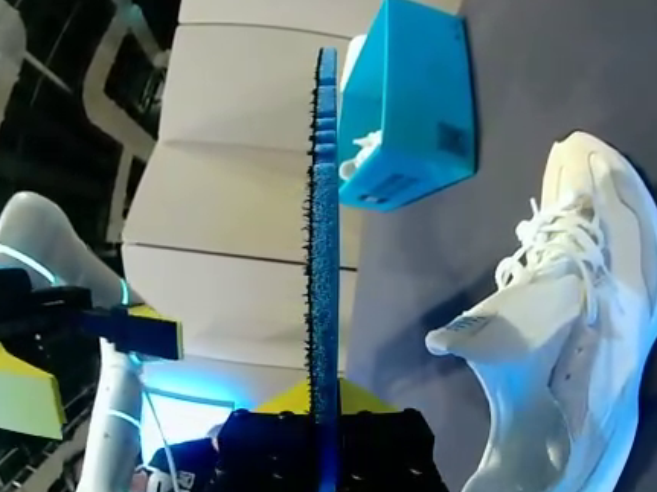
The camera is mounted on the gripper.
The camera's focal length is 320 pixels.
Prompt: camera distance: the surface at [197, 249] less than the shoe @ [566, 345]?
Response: nope

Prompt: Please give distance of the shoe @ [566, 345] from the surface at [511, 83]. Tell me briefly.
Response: About 34.0 cm apart.

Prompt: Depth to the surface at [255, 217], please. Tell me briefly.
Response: Close to 171.5 cm.

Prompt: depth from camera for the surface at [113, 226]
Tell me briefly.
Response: That's 461.0 cm.

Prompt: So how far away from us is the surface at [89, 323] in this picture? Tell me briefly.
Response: The depth is 15.1 cm.

